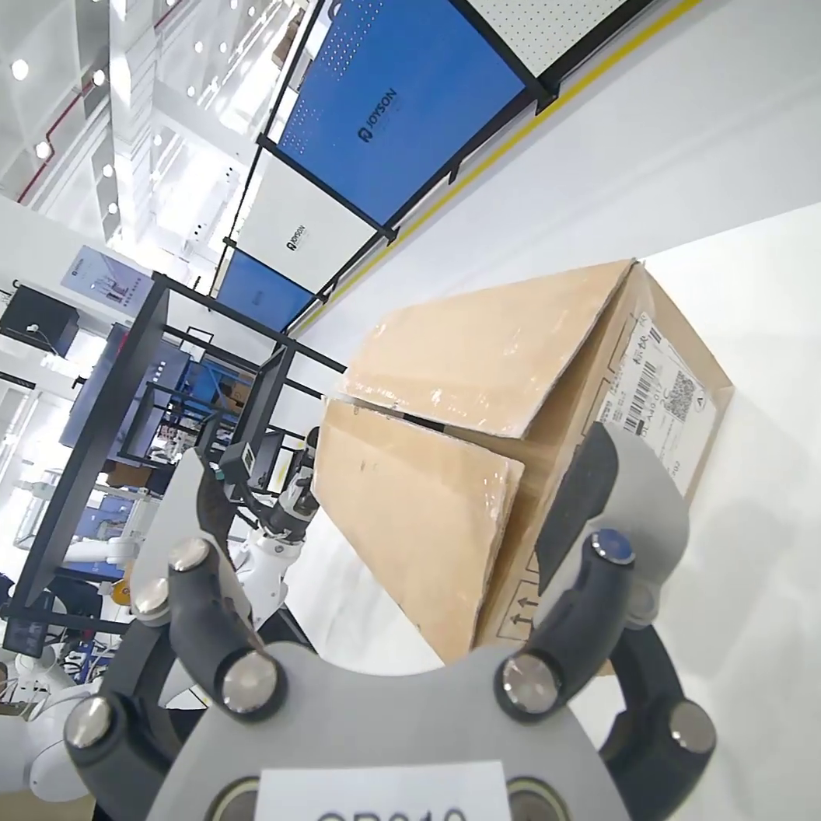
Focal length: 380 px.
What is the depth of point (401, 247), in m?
2.821
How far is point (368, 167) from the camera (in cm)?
249.6
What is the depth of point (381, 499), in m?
0.296
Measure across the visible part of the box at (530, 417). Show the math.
Real size ≈ 28.1 cm
Edge pixels: (360, 555), (672, 303)
Size in the image = √((672 − 360)² + (555 − 303)²) = 401 px
